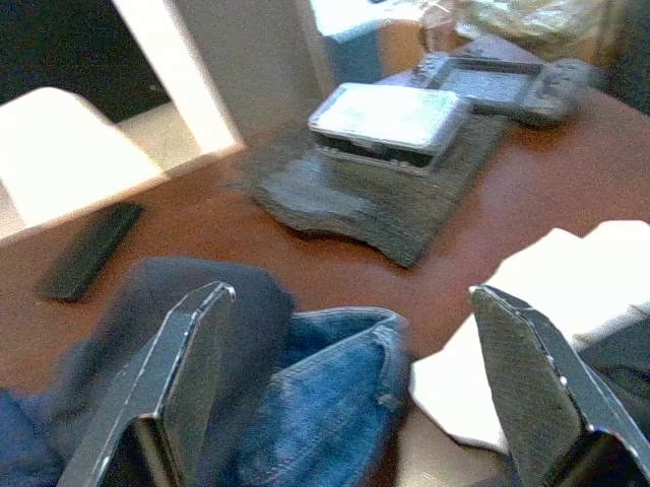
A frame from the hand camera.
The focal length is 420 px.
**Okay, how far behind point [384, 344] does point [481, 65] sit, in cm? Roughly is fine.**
27

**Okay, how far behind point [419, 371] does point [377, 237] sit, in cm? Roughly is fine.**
11

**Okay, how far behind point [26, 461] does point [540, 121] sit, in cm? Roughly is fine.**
25

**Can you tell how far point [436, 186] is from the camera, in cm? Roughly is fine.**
44

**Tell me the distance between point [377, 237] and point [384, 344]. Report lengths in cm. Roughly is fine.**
17

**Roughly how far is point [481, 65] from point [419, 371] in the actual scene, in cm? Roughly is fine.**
42

